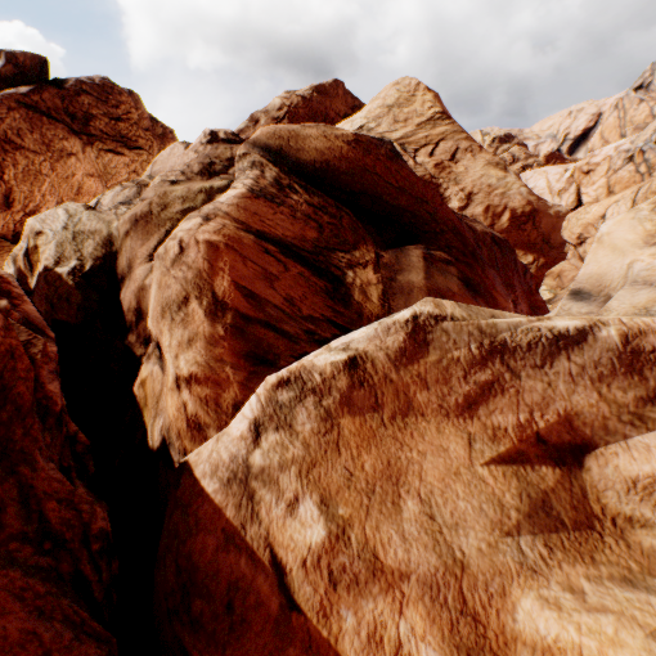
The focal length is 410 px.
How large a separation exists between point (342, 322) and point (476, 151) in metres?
36.7

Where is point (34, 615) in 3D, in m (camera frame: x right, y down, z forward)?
(-2.36, 2.29, 3.41)

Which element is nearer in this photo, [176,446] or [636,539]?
[636,539]

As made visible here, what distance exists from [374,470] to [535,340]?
82.1 inches

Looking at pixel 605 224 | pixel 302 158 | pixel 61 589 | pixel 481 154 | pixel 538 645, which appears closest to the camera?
pixel 538 645

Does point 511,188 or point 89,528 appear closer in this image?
point 89,528

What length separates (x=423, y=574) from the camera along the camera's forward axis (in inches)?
151

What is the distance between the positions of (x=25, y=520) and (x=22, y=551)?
407 mm

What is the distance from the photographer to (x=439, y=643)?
3625mm

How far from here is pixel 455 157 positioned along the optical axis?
38.4 metres

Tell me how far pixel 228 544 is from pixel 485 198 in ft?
119

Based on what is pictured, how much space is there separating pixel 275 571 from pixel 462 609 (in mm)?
1647

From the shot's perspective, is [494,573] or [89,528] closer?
[494,573]

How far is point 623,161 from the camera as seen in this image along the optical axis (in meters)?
47.4

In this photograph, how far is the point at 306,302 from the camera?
26.6 feet

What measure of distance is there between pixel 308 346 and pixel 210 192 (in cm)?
630

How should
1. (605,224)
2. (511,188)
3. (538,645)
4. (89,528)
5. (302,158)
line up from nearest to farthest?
(538,645)
(89,528)
(605,224)
(302,158)
(511,188)

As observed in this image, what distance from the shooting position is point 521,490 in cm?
416

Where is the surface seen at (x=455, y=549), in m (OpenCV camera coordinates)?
(1.16, 2.00, 3.96)

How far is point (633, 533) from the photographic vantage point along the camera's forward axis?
3860 millimetres

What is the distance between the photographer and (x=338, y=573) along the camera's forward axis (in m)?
3.89

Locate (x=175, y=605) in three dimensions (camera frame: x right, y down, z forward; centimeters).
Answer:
(-145, 261, 408)

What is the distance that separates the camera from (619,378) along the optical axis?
399cm
